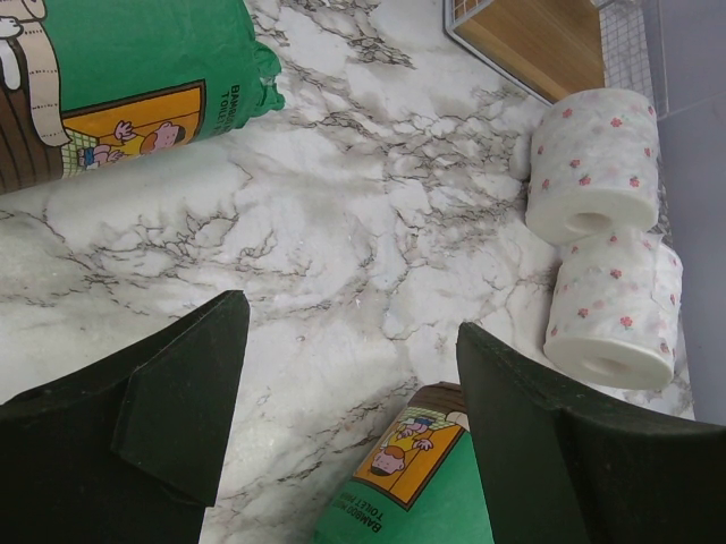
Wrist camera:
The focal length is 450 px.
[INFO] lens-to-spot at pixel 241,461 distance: 25 centimetres.
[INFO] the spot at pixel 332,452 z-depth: 29 centimetres.
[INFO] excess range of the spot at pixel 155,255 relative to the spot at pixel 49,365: 3 centimetres.
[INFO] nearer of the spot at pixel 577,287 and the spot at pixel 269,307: The spot at pixel 269,307.
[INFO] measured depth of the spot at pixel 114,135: 17 centimetres.
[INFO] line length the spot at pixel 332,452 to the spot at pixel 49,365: 17 centimetres.
